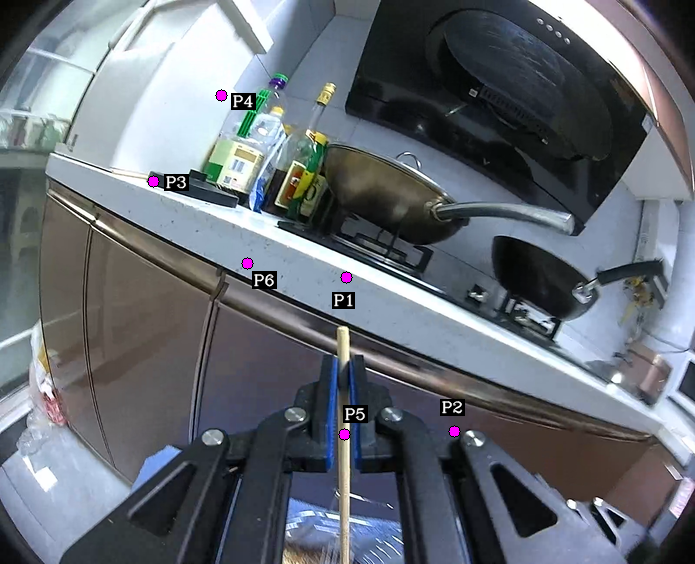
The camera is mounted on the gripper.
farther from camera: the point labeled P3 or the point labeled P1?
the point labeled P3
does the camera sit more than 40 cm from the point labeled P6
no
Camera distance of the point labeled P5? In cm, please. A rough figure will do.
approx. 12 cm
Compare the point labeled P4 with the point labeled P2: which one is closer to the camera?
the point labeled P2
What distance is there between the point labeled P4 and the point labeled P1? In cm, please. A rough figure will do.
approx. 43 cm
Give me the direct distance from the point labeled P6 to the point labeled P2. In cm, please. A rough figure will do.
approx. 28 cm
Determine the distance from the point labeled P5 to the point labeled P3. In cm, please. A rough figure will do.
approx. 35 cm
